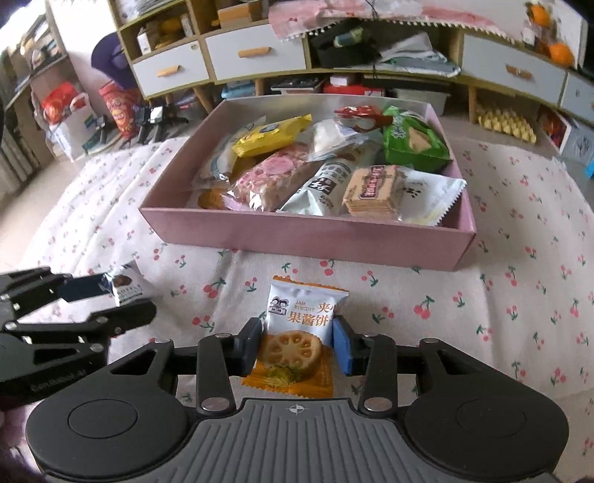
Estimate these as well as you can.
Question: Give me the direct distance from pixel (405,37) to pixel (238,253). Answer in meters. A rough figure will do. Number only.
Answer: 0.98

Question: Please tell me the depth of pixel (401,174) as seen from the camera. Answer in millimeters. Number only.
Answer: 181

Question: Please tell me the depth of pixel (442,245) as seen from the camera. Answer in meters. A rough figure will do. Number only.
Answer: 0.16

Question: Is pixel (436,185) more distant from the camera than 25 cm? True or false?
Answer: False.

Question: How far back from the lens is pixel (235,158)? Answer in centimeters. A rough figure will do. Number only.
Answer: 25

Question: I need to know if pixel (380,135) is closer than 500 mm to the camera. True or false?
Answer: True.

